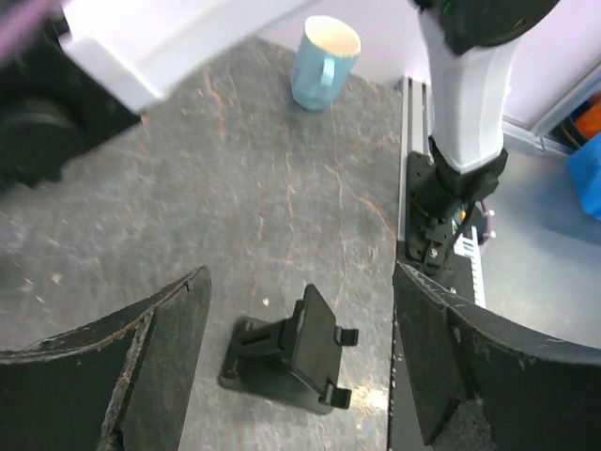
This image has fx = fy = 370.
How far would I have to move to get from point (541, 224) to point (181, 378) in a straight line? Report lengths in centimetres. 64.6
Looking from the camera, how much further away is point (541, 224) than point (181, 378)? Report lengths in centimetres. 48.5
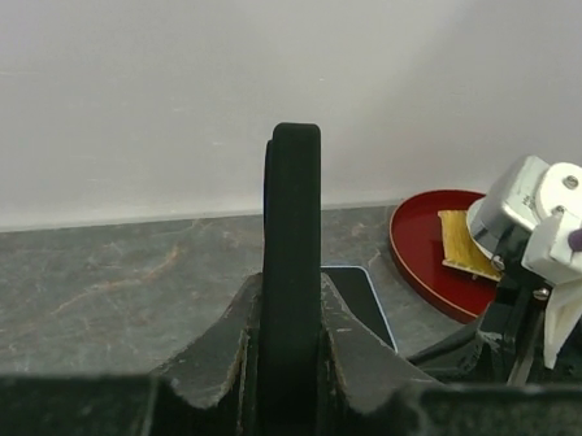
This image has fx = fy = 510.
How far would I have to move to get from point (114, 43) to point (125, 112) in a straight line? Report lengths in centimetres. 8.7
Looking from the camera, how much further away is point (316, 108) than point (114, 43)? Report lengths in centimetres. 12.9
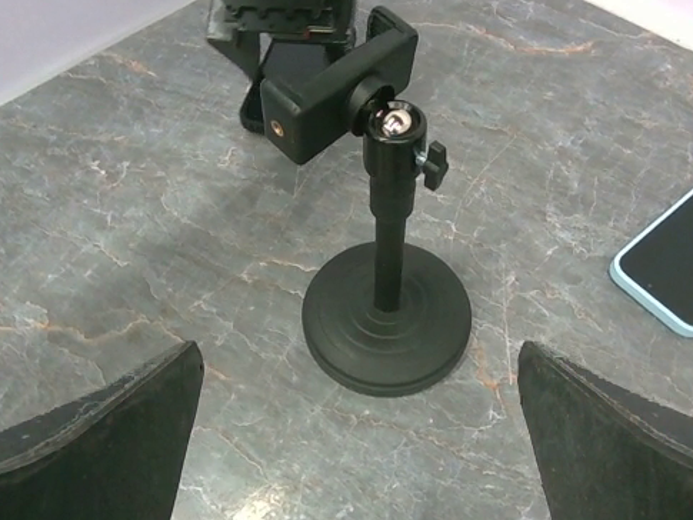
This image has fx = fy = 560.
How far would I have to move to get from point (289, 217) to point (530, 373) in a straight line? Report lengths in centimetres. 31.4
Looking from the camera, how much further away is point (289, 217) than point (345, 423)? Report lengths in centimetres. 9.0
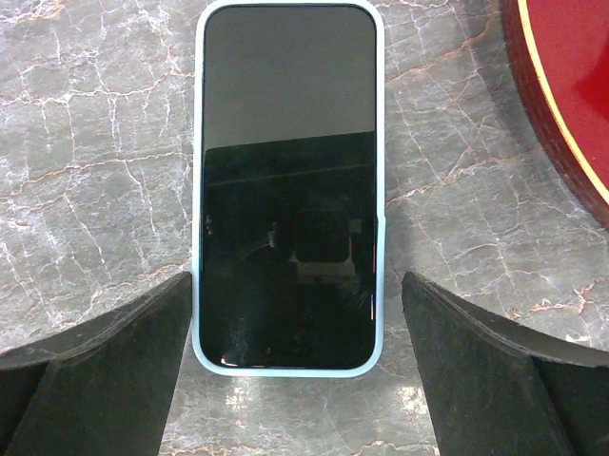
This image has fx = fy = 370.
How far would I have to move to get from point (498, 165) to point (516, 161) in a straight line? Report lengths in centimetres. 0.8
